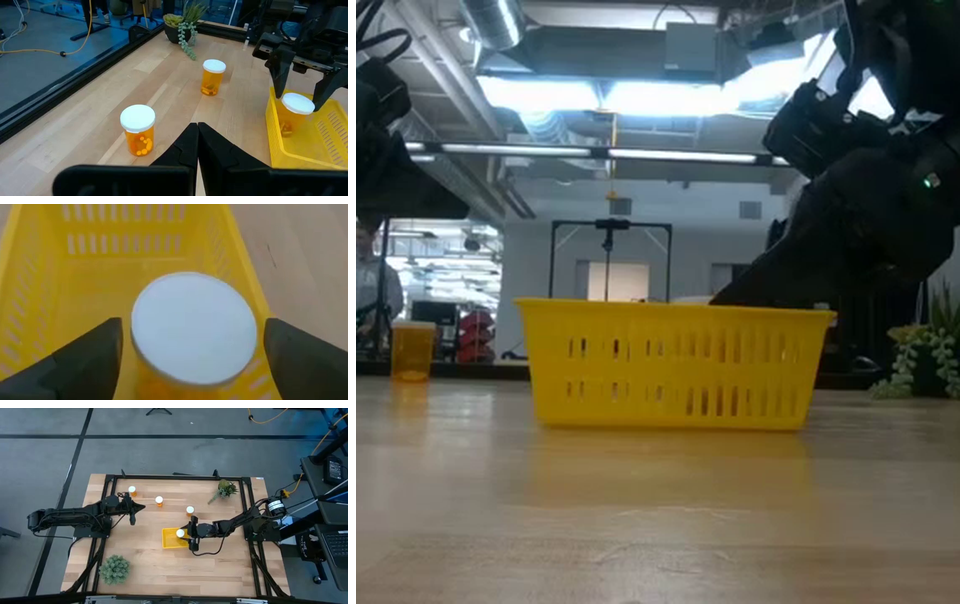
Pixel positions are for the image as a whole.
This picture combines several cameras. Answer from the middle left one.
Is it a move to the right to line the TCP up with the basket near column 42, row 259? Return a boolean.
False

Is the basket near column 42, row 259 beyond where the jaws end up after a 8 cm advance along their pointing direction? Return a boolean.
False

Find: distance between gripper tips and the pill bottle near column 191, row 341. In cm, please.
1

